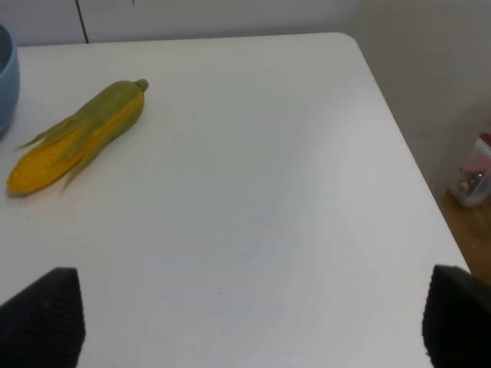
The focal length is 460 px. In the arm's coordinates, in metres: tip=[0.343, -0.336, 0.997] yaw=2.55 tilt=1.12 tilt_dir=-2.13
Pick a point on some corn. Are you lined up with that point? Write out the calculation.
Corn: pixel (77, 134)
Where the gripper would land if it went straight down: below the image
Gap right in the image ~ -0.191 m
Gap up in the image ~ 0.308 m
Image right, in the arm's axes = (cos(yaw), sin(yaw)) = (cos(2.55), sin(2.55)) = (-0.830, 0.558)
Image up, in the arm's axes = (-sin(yaw), cos(yaw)) = (-0.558, -0.830)
Move = gap right * image right + gap up * image up = -0.191 * (-0.830, 0.558) + 0.308 * (-0.558, -0.830) = (-0.013, -0.362) m
New position = tip + move = (0.343, -0.336) + (-0.013, -0.362) = (0.330, -0.698) m
Distance to move = sqrt((-0.013)**2 + (-0.362)**2) = 0.362 m
Lined up (within 0.02 m)? 0.362 >= 0.02, so no
